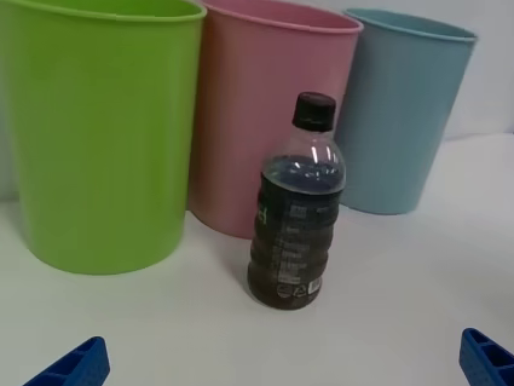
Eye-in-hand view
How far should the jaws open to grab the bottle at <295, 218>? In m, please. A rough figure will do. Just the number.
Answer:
0.06
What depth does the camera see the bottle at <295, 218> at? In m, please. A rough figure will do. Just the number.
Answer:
0.37
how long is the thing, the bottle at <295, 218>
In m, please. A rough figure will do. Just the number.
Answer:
0.19
